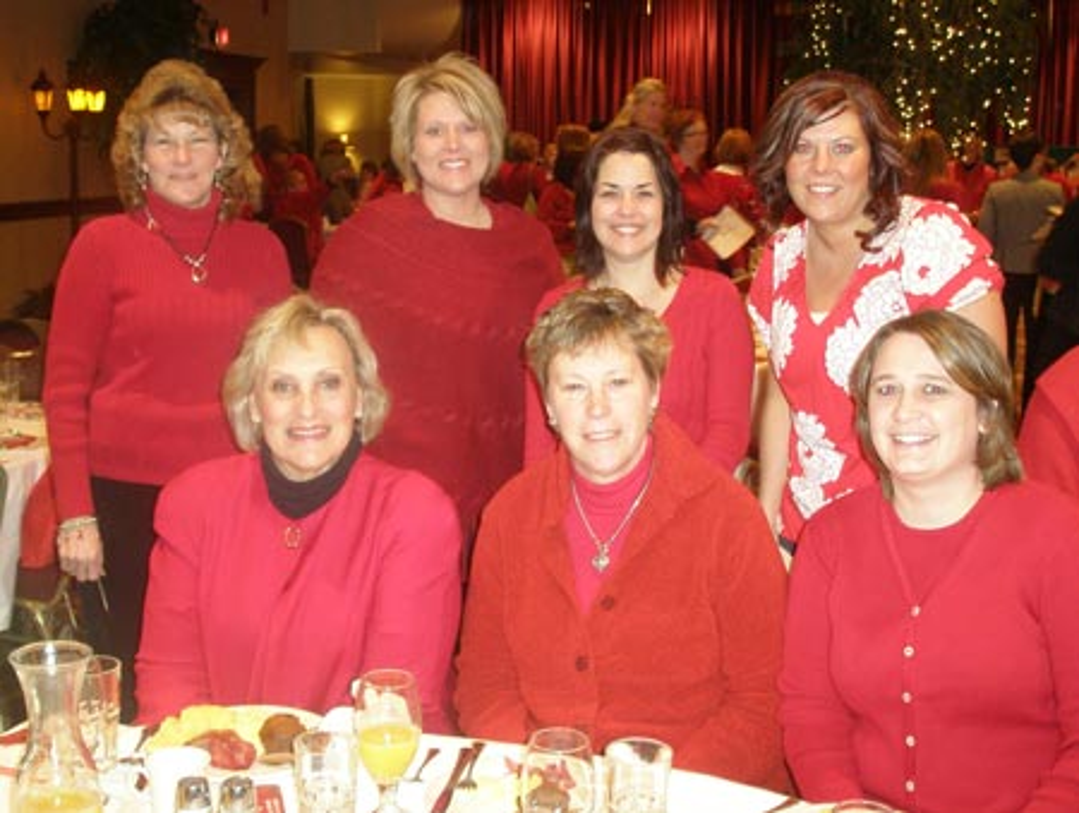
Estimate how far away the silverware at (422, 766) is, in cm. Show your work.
Edge pixels: (437, 747), (412, 781)
Physical size: about 5.7 cm
Size in the image = sqrt((437 - 412)^2 + (781 - 747)^2) = 42 px
Focal length: about 1360 px
Depth = focal length * physical size / size in the image = 1360 * 5.7 / 42 = 184.6 cm
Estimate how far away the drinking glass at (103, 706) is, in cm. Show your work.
Edge pixels: (102, 654), (98, 769)
Physical size: about 14.6 cm
Size in the image = sqrt((102 - 98)^2 + (769 - 654)^2) = 115 px
Depth = focal length * physical size / size in the image = 1360 * 14.6 / 115 = 172.7 cm
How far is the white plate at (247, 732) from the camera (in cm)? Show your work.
Edge pixels: (157, 727), (318, 727)
Physical size: about 22.1 cm
Size in the image = 318 - 157 = 161 px
Depth = focal length * physical size / size in the image = 1360 * 22.1 / 161 = 186.7 cm
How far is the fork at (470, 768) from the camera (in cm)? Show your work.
Edge pixels: (476, 742), (465, 789)
Physical size: about 6.3 cm
Size in the image = sqrt((476 - 465)^2 + (789 - 742)^2) = 48 px
Depth = focal length * physical size / size in the image = 1360 * 6.3 / 48 = 178.5 cm
